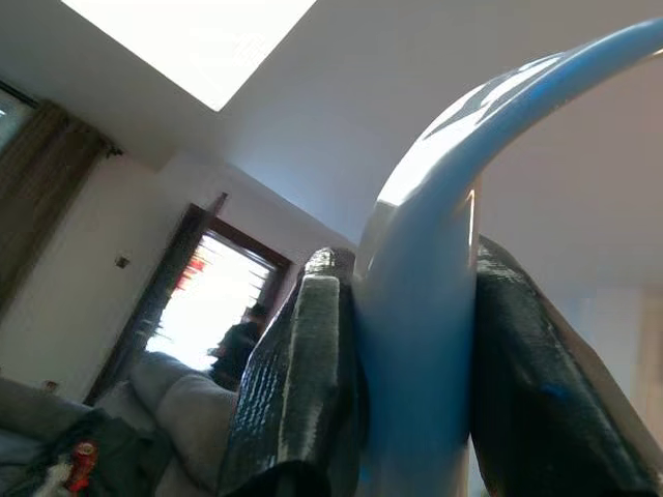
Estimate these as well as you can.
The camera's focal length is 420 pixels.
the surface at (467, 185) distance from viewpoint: 6 cm
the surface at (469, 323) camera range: 7 cm
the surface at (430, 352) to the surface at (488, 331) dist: 1 cm
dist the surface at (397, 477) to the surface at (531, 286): 4 cm
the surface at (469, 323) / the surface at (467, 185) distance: 2 cm
